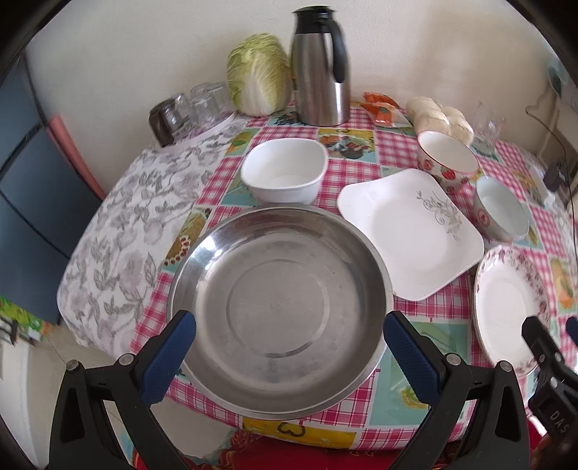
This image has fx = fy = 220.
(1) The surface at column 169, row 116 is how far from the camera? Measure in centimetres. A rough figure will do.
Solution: 45 centimetres
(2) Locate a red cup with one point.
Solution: Can't see any red cup
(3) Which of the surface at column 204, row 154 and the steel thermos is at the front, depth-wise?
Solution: The steel thermos
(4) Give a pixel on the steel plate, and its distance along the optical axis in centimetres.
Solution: column 281, row 307, 24 centimetres
